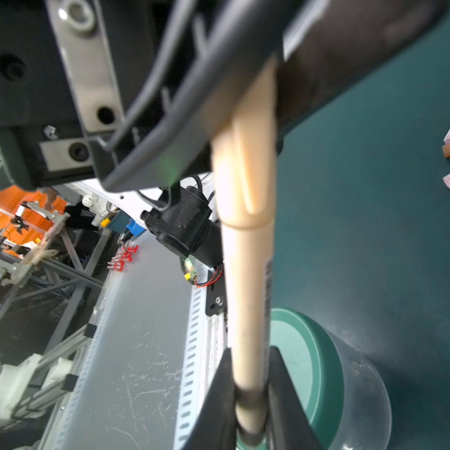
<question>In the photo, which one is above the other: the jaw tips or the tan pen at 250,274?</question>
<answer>the tan pen at 250,274</answer>
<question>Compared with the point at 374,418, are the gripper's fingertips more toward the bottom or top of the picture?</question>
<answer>top</answer>
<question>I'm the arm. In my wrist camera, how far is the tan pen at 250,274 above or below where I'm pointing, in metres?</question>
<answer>0.050 up</answer>
